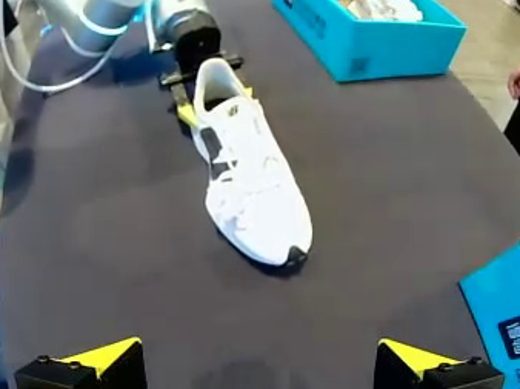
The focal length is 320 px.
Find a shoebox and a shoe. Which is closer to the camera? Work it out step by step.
Shoebox: at (357, 49), depth ~ 49.0 cm
Shoe: at (256, 203), depth ~ 36.0 cm
Comparison: 36.0 < 49.0
Closer: shoe
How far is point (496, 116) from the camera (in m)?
1.68
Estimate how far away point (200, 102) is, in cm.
42.0
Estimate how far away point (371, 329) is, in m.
0.37
